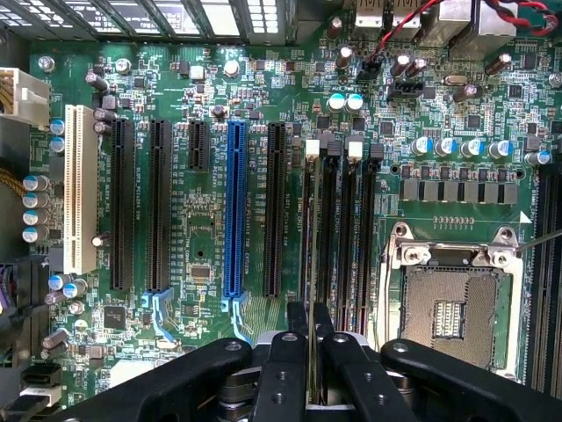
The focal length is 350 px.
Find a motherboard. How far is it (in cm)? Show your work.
Position in the image: (241, 182)
Opposite edges: (31, 218), (538, 191)
Apparent size = √((538 − 31)² + (218 − 191)²) = 508 px
Physical size ≈ 26.9 cm
Distance from the camera = focal length × physical size ÷ apparent size = 350 × 26.9 ÷ 508 = 18.5 cm
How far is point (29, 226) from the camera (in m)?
0.188
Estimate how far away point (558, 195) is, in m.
0.179
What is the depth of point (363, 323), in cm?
18.4
